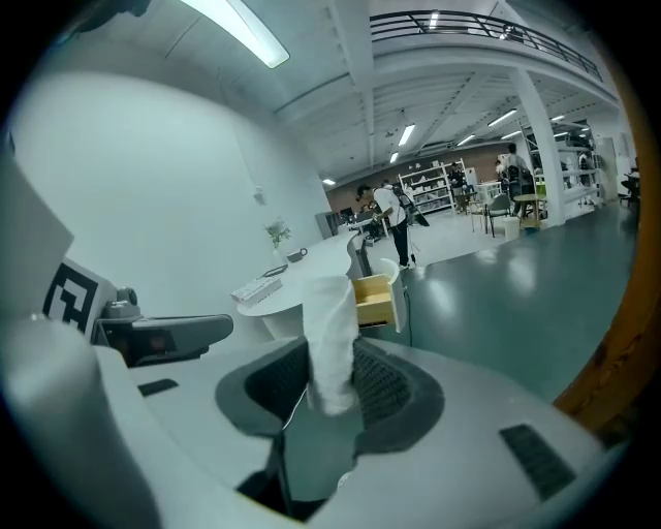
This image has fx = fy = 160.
Camera distance of the spot at x=269, y=289, in meters? 0.58 metres
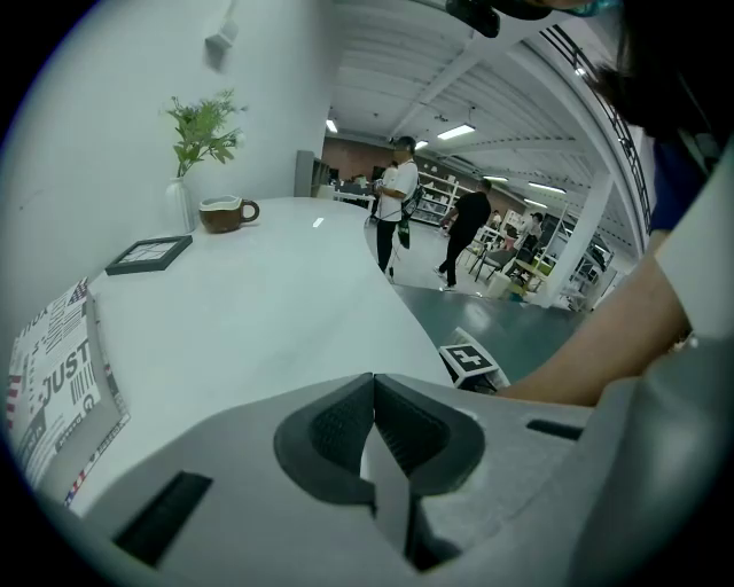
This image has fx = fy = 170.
Camera distance of the spot at x=510, y=345, in meters? 1.30 metres
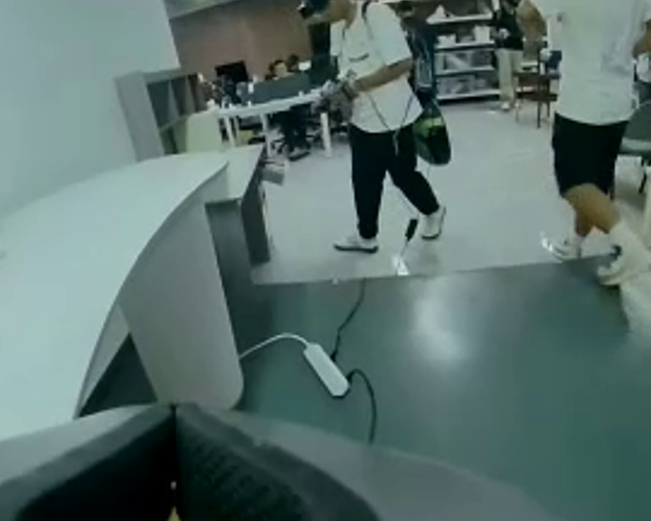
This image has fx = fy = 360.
Camera distance of the spot at x=198, y=90, in meters? 1.95 metres
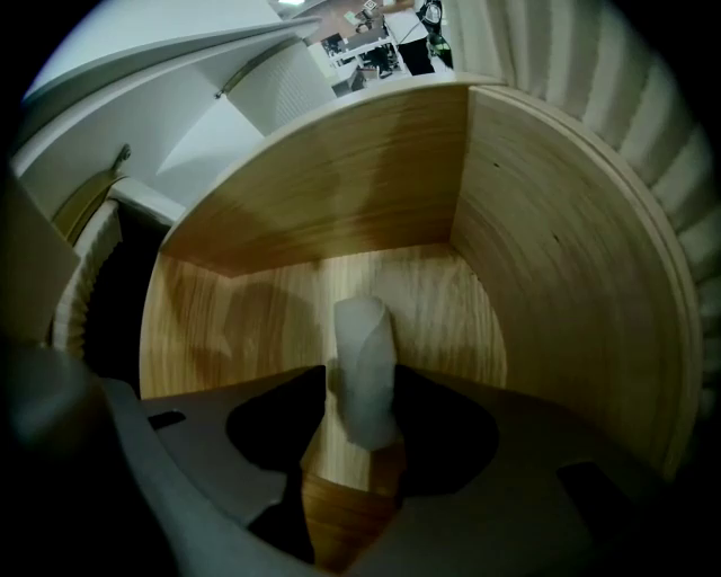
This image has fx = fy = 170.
Camera distance of the spot at x=206, y=295, in meters? 0.17 metres
